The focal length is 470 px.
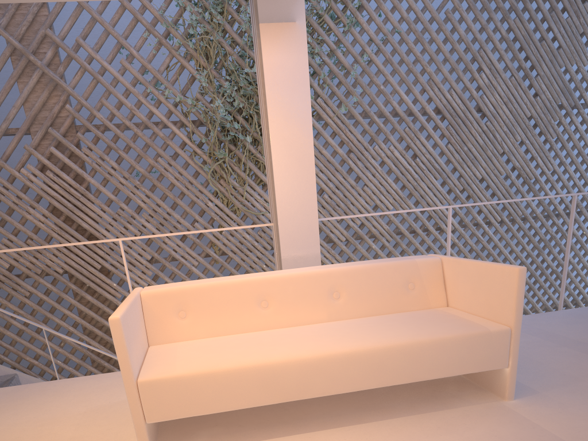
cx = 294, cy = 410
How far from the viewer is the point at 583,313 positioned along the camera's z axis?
2056 mm

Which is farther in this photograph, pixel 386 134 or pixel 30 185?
pixel 386 134

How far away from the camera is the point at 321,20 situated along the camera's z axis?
292 centimetres

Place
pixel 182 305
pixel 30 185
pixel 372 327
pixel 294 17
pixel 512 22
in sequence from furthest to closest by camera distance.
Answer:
pixel 512 22
pixel 30 185
pixel 294 17
pixel 182 305
pixel 372 327

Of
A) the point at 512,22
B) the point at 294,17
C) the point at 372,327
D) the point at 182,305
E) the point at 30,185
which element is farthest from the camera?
the point at 512,22

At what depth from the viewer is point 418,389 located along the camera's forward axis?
4.64 ft

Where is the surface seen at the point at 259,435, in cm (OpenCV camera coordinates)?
(-9, 6, 121)

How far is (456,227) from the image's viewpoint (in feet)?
11.9

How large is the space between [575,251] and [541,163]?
2.75 feet

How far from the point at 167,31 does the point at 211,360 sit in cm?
265

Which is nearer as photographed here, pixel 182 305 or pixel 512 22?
pixel 182 305

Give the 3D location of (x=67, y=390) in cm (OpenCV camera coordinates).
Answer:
(-82, -7, 170)

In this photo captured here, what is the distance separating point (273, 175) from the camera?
1.64m

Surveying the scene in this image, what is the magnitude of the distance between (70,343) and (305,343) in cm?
242

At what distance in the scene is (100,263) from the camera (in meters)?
2.98

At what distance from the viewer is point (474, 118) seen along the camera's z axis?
338cm

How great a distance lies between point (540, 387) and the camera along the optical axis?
4.41 feet

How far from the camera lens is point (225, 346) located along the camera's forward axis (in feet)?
4.01

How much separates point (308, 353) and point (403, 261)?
56cm

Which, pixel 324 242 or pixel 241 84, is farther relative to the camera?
pixel 324 242

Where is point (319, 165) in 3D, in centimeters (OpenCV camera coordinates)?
(17, -164, 316)

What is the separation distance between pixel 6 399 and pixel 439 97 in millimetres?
3321

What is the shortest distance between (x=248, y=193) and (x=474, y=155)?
1724 mm
